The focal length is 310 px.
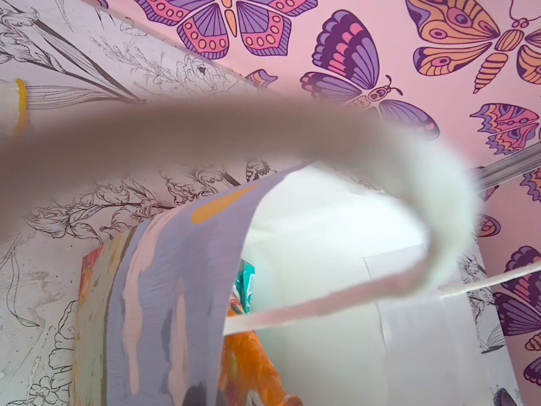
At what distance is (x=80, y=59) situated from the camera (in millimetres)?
409

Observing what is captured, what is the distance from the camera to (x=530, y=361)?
724mm

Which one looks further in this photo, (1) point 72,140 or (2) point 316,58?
(2) point 316,58

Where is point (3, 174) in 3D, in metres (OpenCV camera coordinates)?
(-0.290, -0.030, 0.294)

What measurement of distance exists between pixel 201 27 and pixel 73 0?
0.200 metres

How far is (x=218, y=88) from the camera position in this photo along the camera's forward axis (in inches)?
21.35

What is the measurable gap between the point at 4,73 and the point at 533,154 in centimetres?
100.3

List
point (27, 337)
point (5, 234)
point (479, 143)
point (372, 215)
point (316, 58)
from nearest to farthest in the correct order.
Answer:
1. point (372, 215)
2. point (27, 337)
3. point (5, 234)
4. point (316, 58)
5. point (479, 143)

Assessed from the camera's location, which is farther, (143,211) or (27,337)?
(143,211)

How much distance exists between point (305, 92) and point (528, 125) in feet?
1.529

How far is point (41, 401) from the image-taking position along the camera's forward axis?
0.785 feet

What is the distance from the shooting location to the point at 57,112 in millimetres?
358

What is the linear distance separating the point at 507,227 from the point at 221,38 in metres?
0.744

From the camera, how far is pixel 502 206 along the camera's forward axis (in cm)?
86.4

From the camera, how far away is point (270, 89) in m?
0.648

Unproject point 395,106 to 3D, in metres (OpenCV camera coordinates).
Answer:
(0.238, -0.176, 0.709)

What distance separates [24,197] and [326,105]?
0.561 m

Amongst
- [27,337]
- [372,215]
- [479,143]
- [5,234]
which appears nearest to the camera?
[372,215]

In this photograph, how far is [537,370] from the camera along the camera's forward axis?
2.336ft

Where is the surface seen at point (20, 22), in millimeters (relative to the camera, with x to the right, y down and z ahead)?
(-333, -226, 377)

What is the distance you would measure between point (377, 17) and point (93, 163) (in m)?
0.485

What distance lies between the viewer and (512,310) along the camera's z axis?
0.778m

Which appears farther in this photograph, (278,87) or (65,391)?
(278,87)
